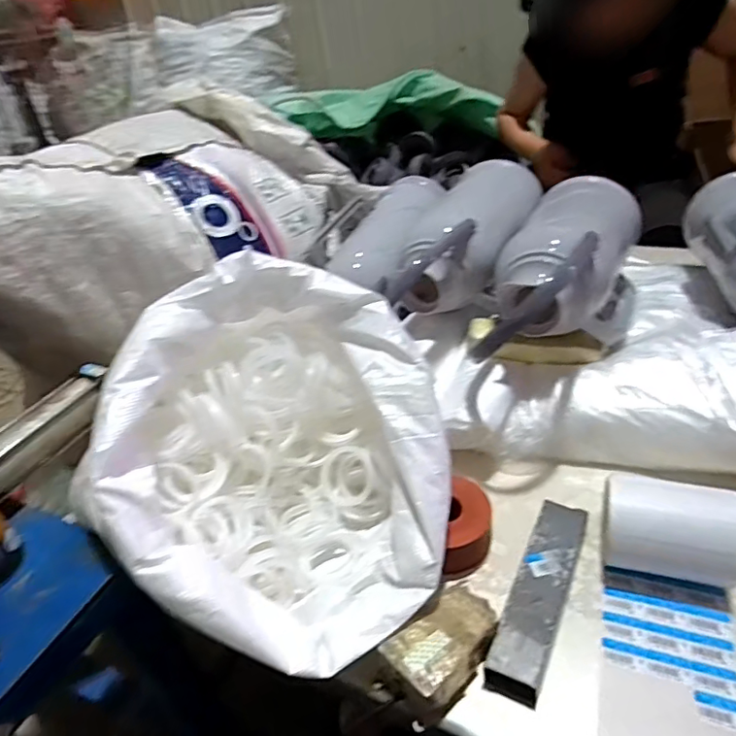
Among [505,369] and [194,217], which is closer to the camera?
[505,369]

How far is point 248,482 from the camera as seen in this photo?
589 millimetres

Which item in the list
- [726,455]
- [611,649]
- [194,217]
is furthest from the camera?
[194,217]

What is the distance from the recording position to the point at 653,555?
1.655ft

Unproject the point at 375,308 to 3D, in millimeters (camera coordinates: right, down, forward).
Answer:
(8, -64, 582)

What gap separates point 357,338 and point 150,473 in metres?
0.243

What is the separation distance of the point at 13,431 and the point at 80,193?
1.018 ft

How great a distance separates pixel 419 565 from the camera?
0.498m

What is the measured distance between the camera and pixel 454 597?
1.697ft

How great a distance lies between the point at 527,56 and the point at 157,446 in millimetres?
1227

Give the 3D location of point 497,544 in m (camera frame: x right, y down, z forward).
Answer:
(0.142, 0.193, 0.594)

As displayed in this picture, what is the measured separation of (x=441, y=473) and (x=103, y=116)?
233.6 centimetres

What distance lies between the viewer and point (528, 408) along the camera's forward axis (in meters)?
0.673

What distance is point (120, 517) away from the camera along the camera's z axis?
44.8 centimetres

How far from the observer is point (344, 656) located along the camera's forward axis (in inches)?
18.27

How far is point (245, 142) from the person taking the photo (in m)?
0.943

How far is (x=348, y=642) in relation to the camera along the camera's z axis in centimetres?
47.3

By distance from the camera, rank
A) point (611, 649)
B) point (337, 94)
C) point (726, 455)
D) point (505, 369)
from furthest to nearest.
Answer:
point (337, 94)
point (505, 369)
point (726, 455)
point (611, 649)

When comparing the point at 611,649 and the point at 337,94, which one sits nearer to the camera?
the point at 611,649

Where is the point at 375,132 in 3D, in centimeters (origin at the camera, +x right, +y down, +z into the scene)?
(2.8, -91.5, 210.4)

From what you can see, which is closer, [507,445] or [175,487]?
[175,487]

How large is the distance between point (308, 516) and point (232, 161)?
1.948 ft

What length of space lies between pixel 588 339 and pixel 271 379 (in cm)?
41.3
